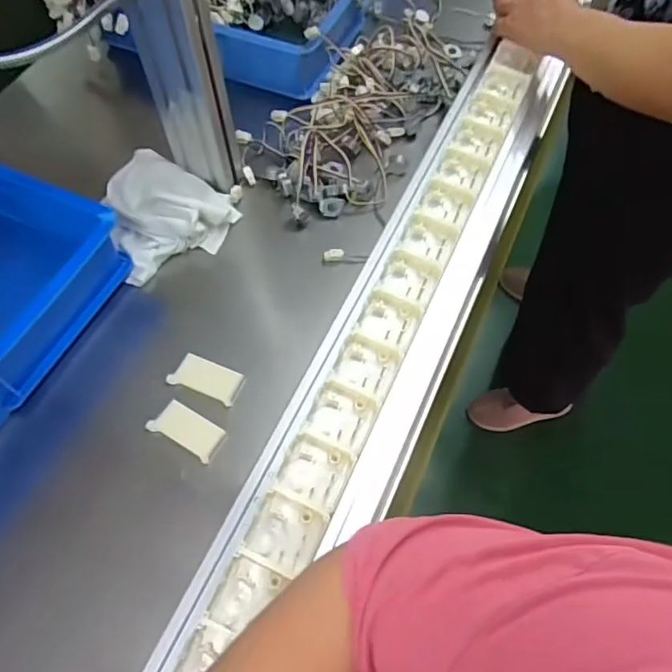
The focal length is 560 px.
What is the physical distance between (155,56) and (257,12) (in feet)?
1.217

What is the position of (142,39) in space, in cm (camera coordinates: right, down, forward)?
(-20.8, -31.8, 59.7)

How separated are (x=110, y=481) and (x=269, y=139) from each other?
0.519m

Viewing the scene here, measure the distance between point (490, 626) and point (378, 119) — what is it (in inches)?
28.71

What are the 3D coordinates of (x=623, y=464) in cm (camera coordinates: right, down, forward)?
(70.9, 31.7, 137.3)

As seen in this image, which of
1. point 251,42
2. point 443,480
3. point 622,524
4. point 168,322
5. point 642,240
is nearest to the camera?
point 168,322

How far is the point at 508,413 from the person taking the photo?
4.544ft

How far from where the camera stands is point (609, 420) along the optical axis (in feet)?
4.618

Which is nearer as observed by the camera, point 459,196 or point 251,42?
point 459,196

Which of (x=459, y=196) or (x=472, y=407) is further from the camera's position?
(x=472, y=407)

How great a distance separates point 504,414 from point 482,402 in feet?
0.197

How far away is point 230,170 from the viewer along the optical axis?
74.4 cm

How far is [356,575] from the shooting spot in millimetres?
299

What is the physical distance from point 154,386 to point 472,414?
0.981 m

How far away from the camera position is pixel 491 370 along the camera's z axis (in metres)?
1.486

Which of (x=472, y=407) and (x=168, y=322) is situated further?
(x=472, y=407)

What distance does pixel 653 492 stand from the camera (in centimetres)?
134.3

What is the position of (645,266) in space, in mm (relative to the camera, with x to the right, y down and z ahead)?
(504, -113, 908)

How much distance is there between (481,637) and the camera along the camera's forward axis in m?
0.204

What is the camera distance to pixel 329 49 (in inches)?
32.49

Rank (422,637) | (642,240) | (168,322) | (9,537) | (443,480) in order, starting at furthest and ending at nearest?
(443,480)
(642,240)
(168,322)
(9,537)
(422,637)

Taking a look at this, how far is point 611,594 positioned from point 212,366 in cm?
49.5

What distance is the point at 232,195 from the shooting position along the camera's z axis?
757 millimetres
